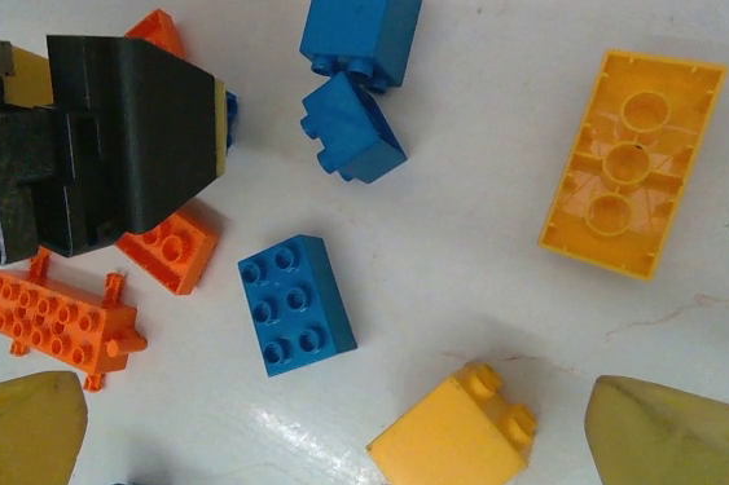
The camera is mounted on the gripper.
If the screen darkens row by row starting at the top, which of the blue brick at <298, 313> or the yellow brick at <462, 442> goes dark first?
the blue brick
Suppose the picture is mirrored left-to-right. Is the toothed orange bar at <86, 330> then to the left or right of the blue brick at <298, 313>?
right
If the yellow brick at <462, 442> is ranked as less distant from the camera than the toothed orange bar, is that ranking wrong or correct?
correct
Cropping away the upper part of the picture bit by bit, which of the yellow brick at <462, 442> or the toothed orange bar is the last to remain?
the yellow brick
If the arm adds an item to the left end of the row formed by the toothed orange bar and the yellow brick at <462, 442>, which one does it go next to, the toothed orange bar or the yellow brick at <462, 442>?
the toothed orange bar
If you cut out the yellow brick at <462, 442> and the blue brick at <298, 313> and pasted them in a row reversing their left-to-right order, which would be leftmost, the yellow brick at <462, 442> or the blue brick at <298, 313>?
the yellow brick
